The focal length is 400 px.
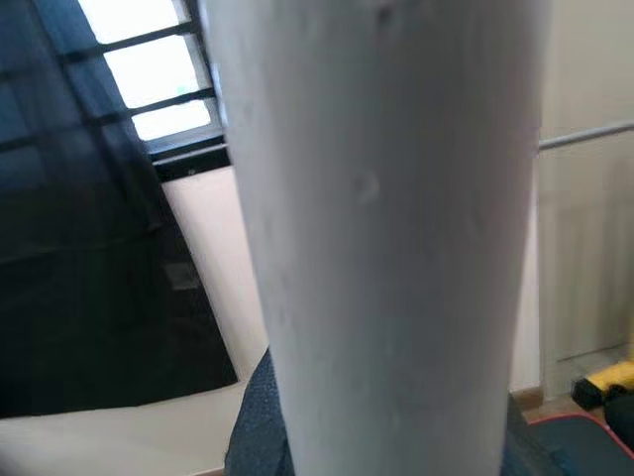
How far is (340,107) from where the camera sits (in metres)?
0.040

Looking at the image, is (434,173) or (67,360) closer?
(434,173)

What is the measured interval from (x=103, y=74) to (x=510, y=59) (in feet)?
2.499

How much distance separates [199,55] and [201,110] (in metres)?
0.094

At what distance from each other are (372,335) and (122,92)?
75.4 centimetres

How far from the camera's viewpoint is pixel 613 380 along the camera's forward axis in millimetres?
938

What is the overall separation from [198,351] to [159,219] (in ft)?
0.976

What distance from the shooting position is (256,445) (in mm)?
57

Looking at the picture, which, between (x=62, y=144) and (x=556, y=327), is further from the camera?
(x=556, y=327)

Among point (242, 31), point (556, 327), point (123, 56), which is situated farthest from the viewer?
point (556, 327)

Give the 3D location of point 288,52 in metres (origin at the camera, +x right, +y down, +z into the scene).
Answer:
(-0.003, -0.018, 0.039)

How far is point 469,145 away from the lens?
0.136 ft

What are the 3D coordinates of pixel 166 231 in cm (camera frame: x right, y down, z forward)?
(-28.6, -0.1, 76.3)

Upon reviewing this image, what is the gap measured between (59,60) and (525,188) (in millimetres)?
785

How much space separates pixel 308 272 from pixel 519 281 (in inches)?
1.15

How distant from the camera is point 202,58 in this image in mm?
699

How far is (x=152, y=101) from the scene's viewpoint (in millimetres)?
715

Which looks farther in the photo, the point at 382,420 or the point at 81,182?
the point at 81,182

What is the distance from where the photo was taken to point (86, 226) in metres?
0.750

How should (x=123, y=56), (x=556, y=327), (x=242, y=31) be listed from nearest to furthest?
1. (x=242, y=31)
2. (x=123, y=56)
3. (x=556, y=327)

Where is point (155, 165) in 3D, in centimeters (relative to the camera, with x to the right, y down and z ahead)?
(-29.3, -12.1, 72.5)

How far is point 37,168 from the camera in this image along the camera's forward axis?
2.318ft

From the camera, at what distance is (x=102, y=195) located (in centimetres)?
72.9
